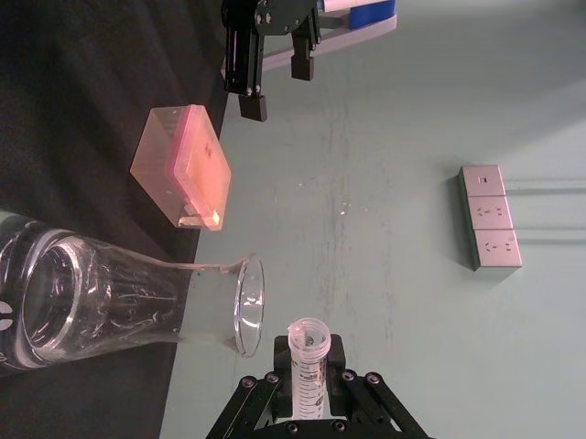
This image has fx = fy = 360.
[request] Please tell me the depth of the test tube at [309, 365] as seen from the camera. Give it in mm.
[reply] 143
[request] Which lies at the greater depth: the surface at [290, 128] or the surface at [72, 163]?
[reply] surface at [290, 128]
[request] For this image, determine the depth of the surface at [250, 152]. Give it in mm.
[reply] 944
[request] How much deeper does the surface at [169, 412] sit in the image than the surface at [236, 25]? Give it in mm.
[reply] 482
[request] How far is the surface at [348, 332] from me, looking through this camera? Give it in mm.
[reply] 730
